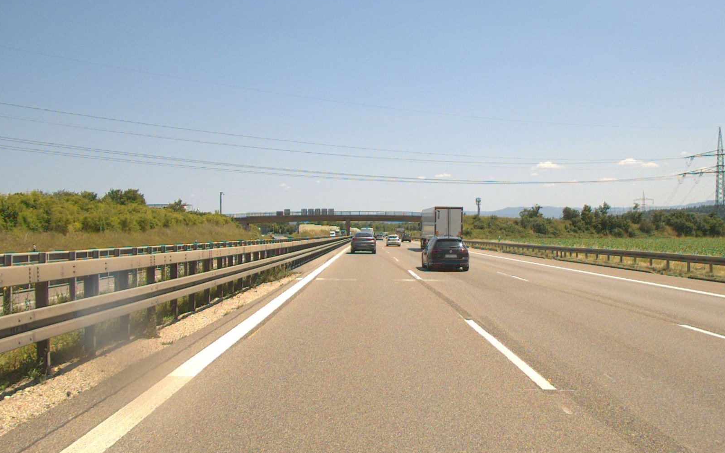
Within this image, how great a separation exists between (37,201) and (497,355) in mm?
75289

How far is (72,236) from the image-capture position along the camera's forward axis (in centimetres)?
7441

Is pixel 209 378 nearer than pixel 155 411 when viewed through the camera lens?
No

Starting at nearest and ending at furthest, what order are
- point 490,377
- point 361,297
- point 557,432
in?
1. point 557,432
2. point 490,377
3. point 361,297

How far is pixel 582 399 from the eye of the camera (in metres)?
6.72

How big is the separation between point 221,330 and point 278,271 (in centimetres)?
1363

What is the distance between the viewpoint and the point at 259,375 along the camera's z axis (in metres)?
7.80

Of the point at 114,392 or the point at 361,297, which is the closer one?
the point at 114,392

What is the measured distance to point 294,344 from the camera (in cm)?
1005

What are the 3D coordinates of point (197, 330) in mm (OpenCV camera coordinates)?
(-2589, 1562, 11515)

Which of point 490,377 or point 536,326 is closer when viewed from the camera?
point 490,377

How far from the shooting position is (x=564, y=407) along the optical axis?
6439 millimetres

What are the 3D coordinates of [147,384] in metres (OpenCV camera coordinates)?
(-2.16, 1.52, 7.40)

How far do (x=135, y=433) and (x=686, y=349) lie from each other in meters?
7.36

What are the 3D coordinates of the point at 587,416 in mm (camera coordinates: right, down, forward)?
(1904, 1535, 6108)

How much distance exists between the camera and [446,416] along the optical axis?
20.0 feet

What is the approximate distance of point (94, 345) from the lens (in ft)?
31.4

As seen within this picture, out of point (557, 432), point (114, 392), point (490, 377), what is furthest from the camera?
point (490, 377)

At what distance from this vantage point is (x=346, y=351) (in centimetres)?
948

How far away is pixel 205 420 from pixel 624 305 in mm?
12051

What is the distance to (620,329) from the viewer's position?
11593 millimetres

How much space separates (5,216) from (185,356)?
61.3 m

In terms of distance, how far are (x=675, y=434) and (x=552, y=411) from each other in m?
1.05
